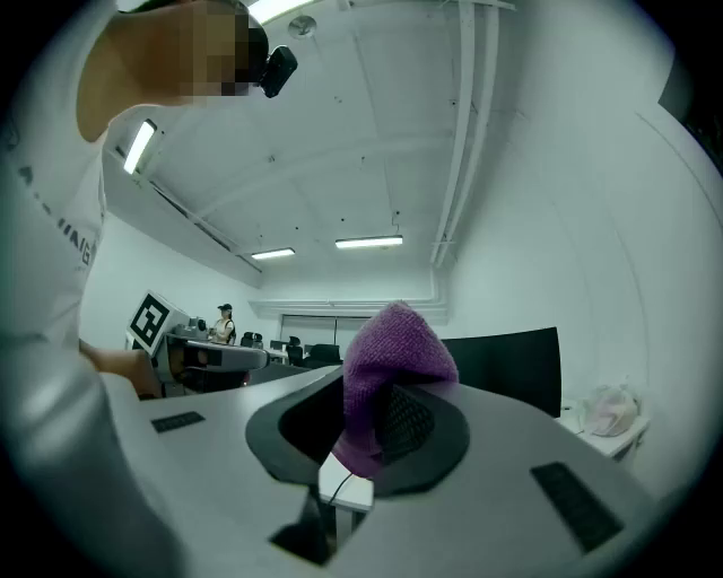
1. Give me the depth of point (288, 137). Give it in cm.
About 170.6 centimeters.
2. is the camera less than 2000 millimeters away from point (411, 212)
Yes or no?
No.
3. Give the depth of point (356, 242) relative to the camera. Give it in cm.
About 292.6 centimeters.
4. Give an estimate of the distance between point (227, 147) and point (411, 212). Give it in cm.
About 320.6 centimeters.
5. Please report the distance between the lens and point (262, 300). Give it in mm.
About 4409 millimeters.
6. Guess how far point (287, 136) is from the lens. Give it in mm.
About 1687 millimeters.
